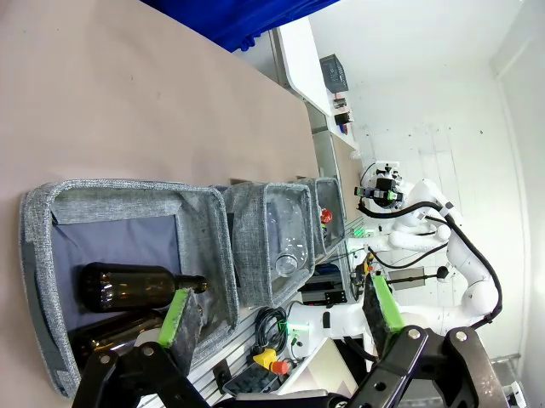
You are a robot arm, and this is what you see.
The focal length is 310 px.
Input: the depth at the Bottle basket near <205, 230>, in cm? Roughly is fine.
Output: 47 cm.
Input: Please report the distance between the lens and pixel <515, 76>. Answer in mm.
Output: 2048 mm.
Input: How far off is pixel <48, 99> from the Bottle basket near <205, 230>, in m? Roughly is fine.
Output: 0.30 m.
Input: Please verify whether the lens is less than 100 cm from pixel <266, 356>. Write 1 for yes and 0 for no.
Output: 1
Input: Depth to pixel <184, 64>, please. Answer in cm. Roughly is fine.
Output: 52 cm.
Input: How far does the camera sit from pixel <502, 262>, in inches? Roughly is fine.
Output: 105 in.
